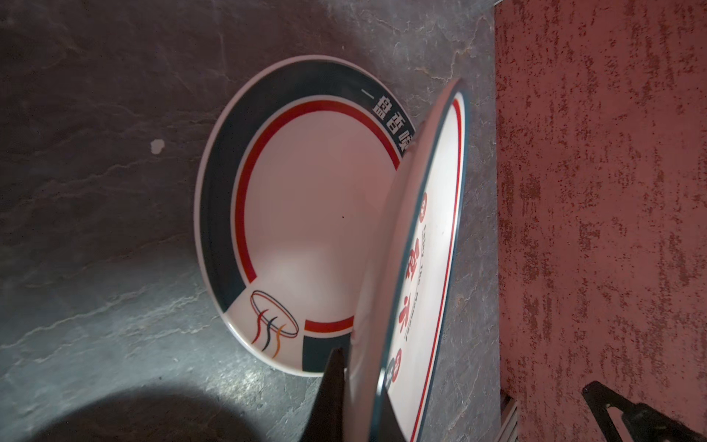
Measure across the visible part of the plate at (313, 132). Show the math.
Actual size ≈ 17.2 cm
Edge pixels: (246, 347), (334, 58)
Size in pixels = √((334 − 246)² + (347 − 58)²) = 302 px
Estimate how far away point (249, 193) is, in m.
0.143
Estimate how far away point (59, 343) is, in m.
0.103
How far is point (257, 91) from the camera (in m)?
0.133
